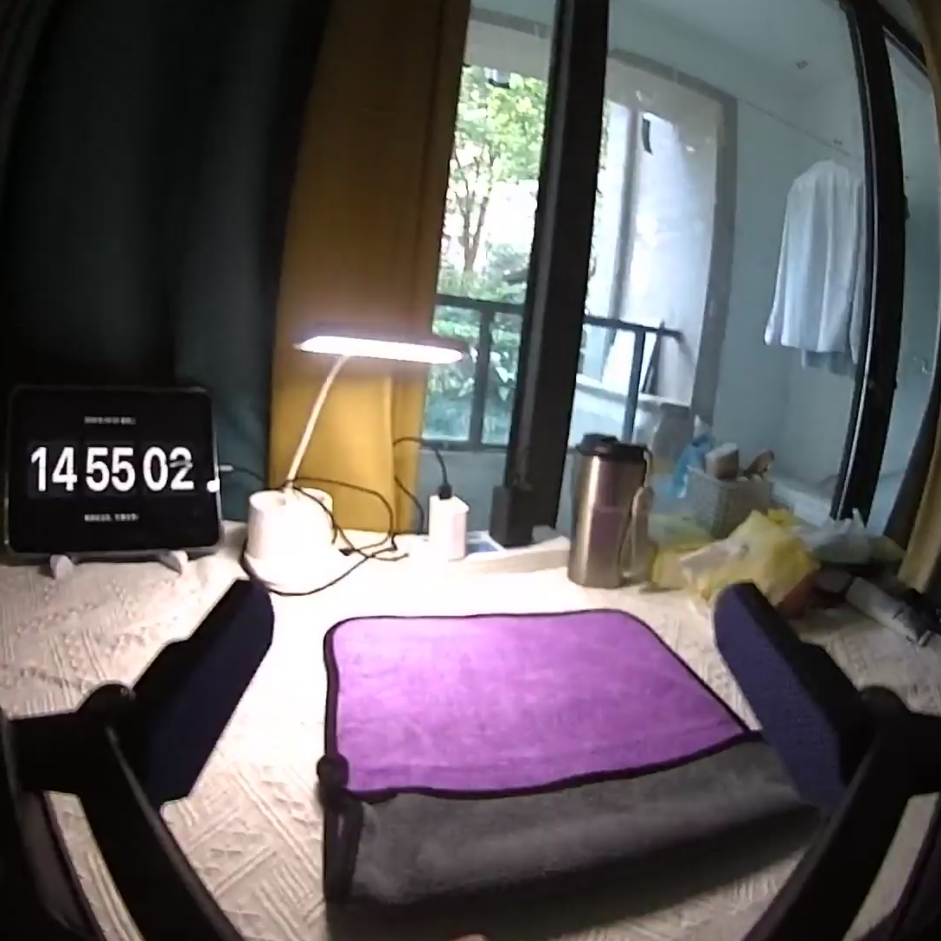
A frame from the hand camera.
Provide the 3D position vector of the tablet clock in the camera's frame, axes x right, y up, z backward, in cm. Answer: (-38.8, -3.4, -45.1)
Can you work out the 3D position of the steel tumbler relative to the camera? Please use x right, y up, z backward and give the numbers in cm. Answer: (12.5, -8.0, -54.8)
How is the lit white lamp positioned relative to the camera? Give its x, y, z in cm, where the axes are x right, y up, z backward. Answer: (-20.1, -8.6, -51.0)
